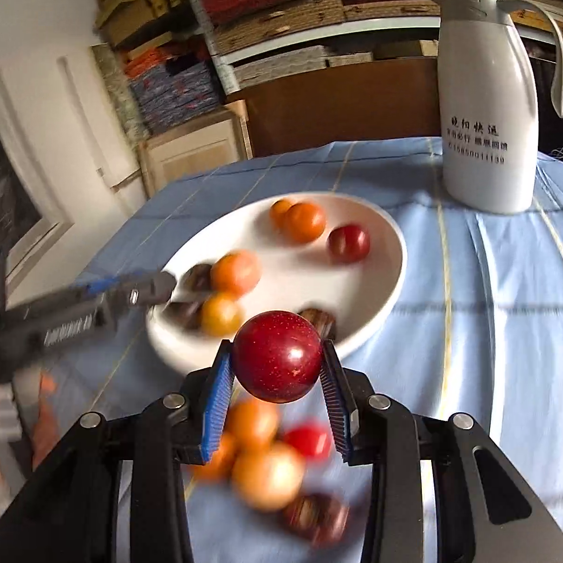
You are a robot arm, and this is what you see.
**Question:** Distance, the red fruit located at (308, 439) to the plate located at (388, 247), in meters? Tell me briefly.
**Answer:** Straight line: 0.181 m.

**Question:** Before I do anything, I need to know how wide the red plum located at (276, 362) is. Measure in meters. Tell me briefly.
**Answer:** Just about 0.036 m.

**Question:** Which is closer to the camera if you compare the chestnut located at (316, 516) and the plate located at (388, 247)? Tell me briefly.
**Answer:** The chestnut, it seems.

**Question:** distance from camera to the red plum located at (276, 362), in meters? Tell me briefly.
**Answer:** It's roughly 0.102 m from the lens.

